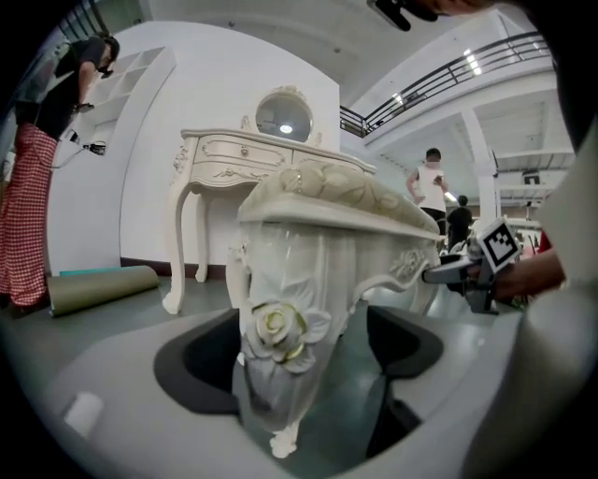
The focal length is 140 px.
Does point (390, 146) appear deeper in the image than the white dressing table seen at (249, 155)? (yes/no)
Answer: yes
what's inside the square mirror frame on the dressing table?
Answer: the mirror on the dressing table is round, not square, and it shows a bright light reflection.
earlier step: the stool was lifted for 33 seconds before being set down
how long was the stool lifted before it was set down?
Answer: the stool was lifted for 33 seconds.
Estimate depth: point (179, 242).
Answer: Along the camera's viewing axis, point (179, 242) is 432mm out.
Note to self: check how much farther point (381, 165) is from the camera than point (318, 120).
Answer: Along the optical axis, point (381, 165) is offset behind point (318, 120) by 2409mm.
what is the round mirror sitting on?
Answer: the white dressing table
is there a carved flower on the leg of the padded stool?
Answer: yes, there is
